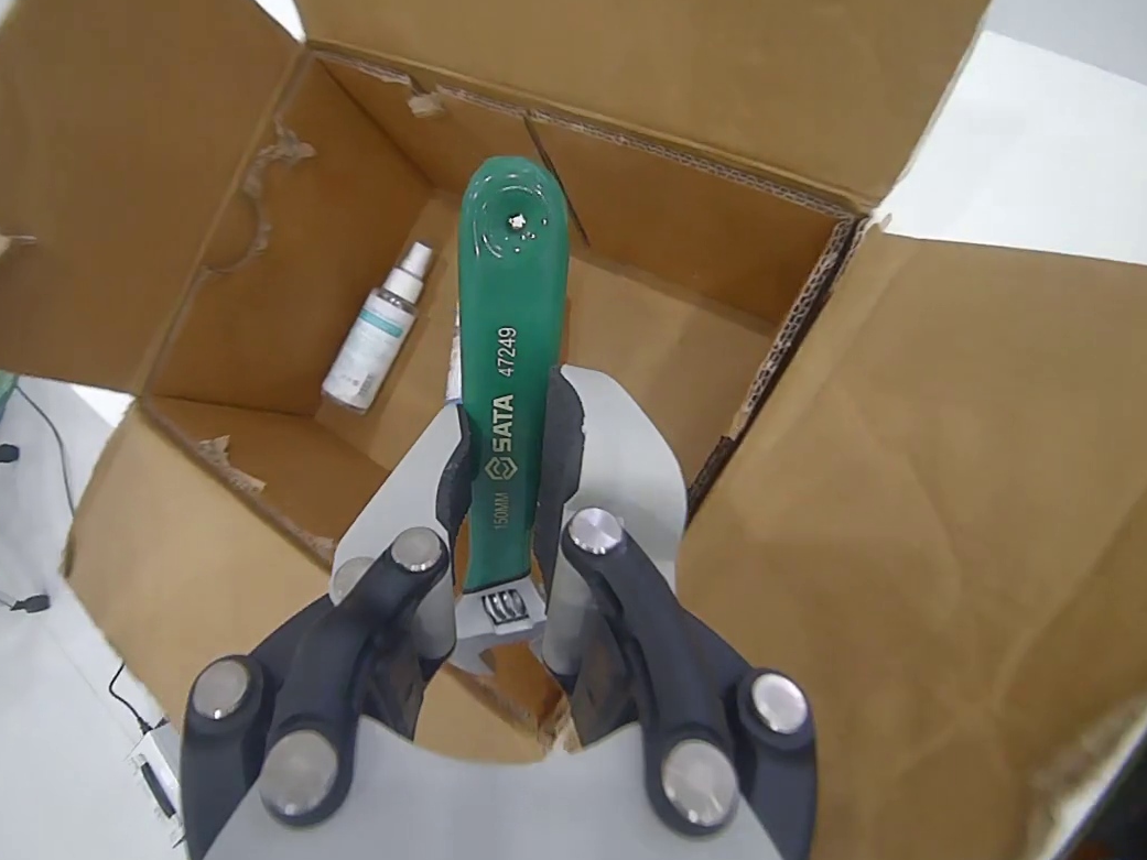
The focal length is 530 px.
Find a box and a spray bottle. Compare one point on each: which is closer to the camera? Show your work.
Box: pixel (325, 182), depth ≈ 34.5 cm
Spray bottle: pixel (377, 327), depth ≈ 40.5 cm
Compare the depths: 34.5 < 40.5
Closer to the camera: box
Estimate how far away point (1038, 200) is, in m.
0.283
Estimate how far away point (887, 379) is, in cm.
16.2
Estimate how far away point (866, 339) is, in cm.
17.0
